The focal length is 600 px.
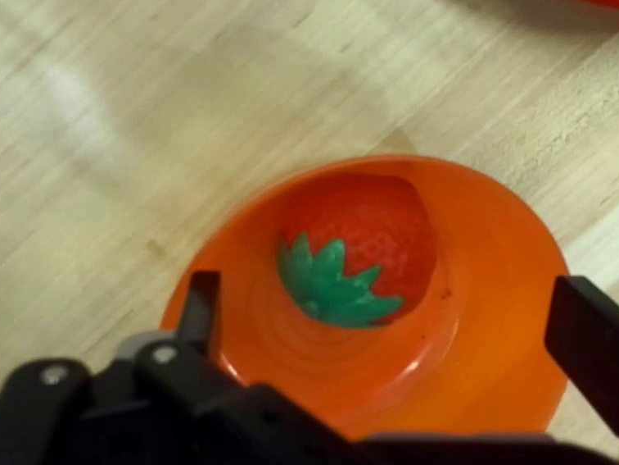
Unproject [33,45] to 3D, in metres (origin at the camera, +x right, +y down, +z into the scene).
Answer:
(-0.077, -0.052, 0.164)

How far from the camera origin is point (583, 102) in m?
0.21

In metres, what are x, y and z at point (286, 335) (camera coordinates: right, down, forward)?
(-0.008, 0.035, 0.205)

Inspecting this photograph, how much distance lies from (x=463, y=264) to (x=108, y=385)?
0.13 m

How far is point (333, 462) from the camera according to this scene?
8.1 cm

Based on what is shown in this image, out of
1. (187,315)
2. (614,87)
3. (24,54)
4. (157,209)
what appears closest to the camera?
(187,315)

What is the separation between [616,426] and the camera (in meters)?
0.14

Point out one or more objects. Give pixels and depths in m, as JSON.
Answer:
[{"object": "strawberry", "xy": [378, 232], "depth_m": 0.179}, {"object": "orange bowl", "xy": [505, 344], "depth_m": 0.204}]

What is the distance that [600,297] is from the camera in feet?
0.48

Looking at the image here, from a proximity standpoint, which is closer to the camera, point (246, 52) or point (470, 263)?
point (246, 52)

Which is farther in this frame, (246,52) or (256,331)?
(256,331)

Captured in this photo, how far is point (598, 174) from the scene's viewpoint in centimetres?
21.6

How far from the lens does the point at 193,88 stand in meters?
0.18

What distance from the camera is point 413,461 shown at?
0.09m

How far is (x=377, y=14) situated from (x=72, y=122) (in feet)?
0.32

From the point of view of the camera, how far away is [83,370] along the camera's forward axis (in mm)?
103

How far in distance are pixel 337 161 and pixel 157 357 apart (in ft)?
0.30

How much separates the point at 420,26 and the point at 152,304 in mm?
122
